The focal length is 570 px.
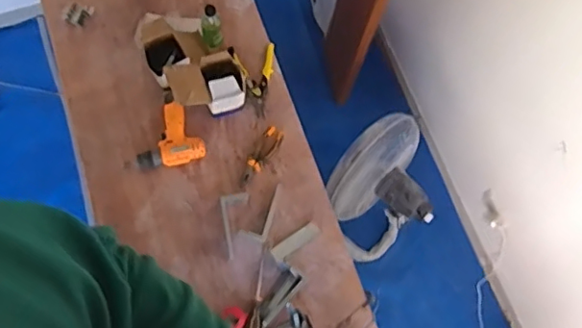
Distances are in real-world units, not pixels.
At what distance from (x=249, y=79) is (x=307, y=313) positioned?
25.44 inches

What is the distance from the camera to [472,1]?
67.98 inches

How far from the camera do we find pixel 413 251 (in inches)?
84.85

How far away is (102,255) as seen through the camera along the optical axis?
1.026 ft

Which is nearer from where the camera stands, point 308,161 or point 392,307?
point 308,161

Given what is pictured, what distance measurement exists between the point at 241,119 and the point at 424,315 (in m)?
1.065

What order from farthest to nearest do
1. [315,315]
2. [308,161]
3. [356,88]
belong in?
[356,88] > [308,161] > [315,315]

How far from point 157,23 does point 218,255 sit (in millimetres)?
651

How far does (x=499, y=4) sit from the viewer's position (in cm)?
163.6

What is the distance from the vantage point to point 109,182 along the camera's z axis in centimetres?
149.0

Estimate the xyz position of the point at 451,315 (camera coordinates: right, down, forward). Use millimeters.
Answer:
(578, 548, 2094)

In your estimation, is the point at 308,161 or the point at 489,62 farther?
the point at 489,62

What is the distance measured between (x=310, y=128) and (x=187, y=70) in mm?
806

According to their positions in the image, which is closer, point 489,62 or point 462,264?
point 489,62

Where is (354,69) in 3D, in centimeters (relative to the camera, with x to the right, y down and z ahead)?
(22.4, -33.4, 202.0)

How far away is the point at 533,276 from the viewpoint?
1903 millimetres

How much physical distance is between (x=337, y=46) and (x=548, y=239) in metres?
0.971

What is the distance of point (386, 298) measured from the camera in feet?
6.910

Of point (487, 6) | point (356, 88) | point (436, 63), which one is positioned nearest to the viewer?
point (487, 6)

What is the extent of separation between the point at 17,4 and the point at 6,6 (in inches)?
2.21

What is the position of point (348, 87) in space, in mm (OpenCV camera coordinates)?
(209, -284, 2105)

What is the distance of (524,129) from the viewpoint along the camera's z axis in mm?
1721

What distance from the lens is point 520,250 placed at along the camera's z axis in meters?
1.897
